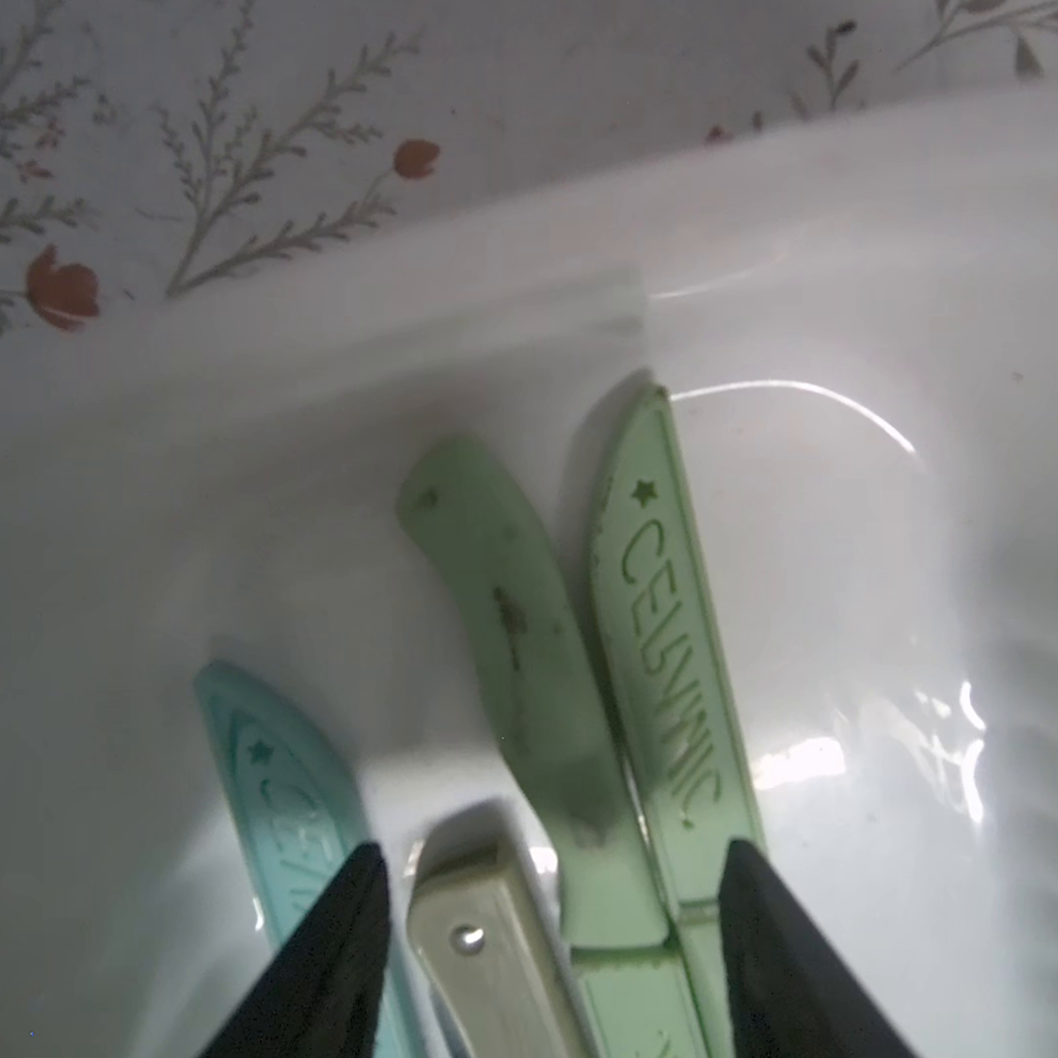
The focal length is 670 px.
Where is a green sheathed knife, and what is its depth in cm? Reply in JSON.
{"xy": [659, 623], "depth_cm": 10.7}
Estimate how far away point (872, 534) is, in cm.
11.1
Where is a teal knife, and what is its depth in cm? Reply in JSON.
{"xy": [279, 789], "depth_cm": 11.0}
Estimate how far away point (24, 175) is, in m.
0.100
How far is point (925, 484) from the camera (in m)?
0.110
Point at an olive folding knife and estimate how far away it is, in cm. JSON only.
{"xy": [484, 943], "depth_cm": 11.4}
